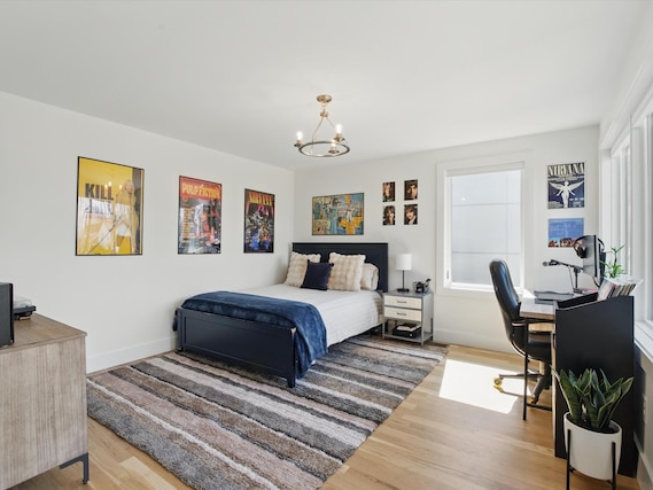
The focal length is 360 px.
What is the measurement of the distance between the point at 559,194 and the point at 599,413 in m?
2.63

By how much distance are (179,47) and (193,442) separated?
7.88 ft

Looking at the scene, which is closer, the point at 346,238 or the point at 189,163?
the point at 189,163

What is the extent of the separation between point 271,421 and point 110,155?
2.85 meters

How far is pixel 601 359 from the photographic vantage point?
1983 millimetres

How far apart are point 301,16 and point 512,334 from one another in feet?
8.80

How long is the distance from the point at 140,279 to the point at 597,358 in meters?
3.79

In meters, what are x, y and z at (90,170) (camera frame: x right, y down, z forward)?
(-2.19, -0.69, 3.23)

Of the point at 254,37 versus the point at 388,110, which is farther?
the point at 388,110

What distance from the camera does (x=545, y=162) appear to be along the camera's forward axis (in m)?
3.86

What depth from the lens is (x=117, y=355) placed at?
3426 mm

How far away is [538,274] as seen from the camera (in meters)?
3.88

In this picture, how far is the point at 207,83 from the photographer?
2.59m

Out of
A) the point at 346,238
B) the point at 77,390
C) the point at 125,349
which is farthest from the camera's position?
the point at 346,238

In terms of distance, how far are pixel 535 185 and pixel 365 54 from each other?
2660 mm

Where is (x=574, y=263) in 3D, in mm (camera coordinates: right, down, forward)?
(2493, 185, 3695)

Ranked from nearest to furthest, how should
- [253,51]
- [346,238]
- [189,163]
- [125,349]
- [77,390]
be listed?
[77,390] < [253,51] < [125,349] < [189,163] < [346,238]

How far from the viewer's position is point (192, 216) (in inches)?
163

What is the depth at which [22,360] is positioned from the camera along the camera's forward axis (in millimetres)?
1568

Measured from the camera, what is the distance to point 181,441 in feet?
7.09

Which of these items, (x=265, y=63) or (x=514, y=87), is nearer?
(x=265, y=63)

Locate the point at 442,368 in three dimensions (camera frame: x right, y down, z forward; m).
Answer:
(1.12, 1.20, 3.52)

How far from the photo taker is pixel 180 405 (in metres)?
2.61
